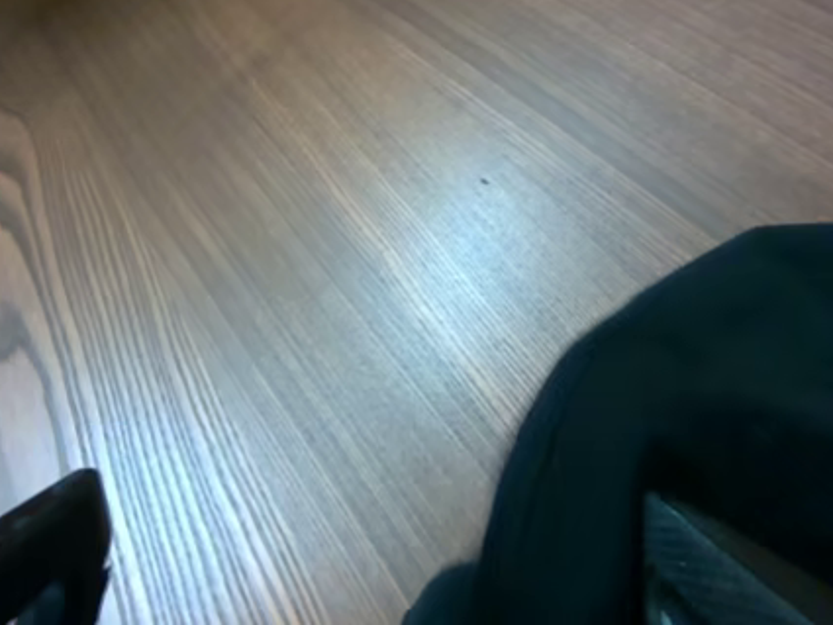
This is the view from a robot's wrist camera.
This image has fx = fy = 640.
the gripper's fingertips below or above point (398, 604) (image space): above
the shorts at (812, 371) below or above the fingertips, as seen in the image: above
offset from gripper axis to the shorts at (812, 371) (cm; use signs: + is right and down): 18.4, 7.8
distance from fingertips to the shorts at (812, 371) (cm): 25.2
